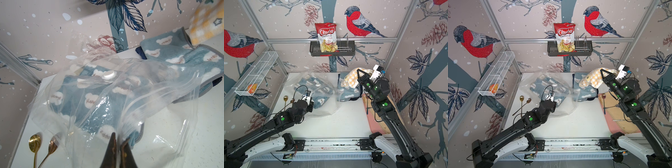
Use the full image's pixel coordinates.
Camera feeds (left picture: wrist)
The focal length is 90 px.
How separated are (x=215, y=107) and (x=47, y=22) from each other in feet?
2.497

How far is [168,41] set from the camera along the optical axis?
1.515 feet

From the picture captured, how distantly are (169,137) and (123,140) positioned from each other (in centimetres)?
27.8

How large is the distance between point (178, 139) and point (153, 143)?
2.89 inches

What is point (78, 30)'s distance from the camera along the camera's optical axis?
51.7 centimetres

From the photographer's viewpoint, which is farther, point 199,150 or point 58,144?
point 58,144

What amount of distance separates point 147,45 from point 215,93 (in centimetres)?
33.5

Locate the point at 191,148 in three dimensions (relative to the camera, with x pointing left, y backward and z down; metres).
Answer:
(-0.221, -0.252, 0.167)

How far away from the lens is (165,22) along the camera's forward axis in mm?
586

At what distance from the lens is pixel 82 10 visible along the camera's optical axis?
465mm

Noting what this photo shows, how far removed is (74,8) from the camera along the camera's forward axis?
0.452 meters

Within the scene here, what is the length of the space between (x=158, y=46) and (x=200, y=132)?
0.372 metres

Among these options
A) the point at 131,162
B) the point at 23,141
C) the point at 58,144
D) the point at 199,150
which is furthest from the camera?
the point at 23,141

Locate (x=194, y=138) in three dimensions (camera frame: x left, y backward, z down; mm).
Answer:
(-240, -261, 148)

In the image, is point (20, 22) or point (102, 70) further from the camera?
point (20, 22)

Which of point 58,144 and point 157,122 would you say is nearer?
point 157,122

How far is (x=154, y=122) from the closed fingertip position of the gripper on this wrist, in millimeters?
267

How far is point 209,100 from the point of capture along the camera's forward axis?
0.308m

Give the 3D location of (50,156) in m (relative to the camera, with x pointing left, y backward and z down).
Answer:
(0.205, -0.330, 0.225)

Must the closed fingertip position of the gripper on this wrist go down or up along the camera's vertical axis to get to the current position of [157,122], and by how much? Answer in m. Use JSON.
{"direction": "down", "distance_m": 0.073}

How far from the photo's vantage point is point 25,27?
45.8 centimetres

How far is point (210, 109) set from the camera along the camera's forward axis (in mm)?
293

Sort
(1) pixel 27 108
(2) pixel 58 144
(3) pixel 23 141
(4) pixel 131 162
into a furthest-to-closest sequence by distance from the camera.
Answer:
(1) pixel 27 108
(3) pixel 23 141
(2) pixel 58 144
(4) pixel 131 162

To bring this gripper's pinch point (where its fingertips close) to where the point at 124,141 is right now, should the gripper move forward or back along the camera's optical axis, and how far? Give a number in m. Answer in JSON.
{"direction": "back", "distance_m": 0.017}

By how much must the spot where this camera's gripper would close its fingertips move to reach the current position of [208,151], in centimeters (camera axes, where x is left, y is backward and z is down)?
(-25.3, -14.4, 11.9)

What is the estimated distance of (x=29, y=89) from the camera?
0.585m

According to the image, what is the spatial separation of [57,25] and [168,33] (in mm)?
570
